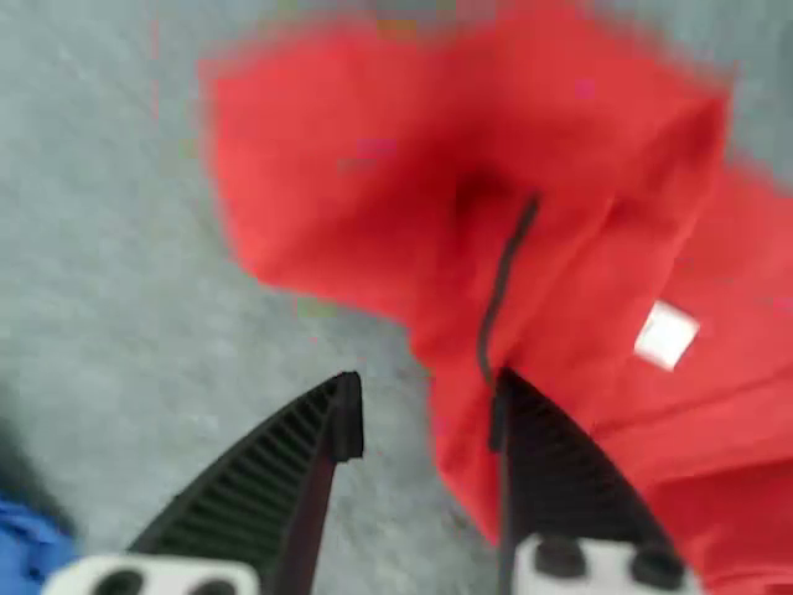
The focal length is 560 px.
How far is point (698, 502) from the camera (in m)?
0.179
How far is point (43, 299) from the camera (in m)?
0.192
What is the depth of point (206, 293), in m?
0.191
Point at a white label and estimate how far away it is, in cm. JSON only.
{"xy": [667, 334], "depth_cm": 16.8}
